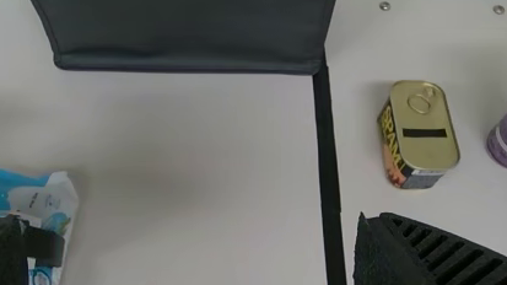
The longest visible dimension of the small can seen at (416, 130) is 11 cm.
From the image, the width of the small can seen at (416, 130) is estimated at 6 cm.
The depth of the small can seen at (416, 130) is 46 cm.
